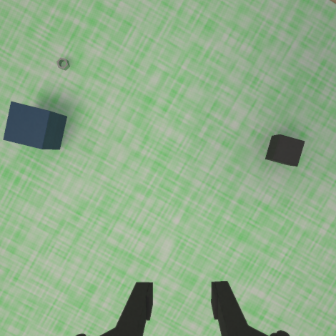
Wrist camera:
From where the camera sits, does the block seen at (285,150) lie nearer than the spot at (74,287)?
yep
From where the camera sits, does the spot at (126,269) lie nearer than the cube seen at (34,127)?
nope
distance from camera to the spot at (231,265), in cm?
26.6 centimeters
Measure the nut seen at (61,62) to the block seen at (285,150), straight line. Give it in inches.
9.0 inches
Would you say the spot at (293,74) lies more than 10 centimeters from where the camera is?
yep
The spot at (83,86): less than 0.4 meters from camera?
yep
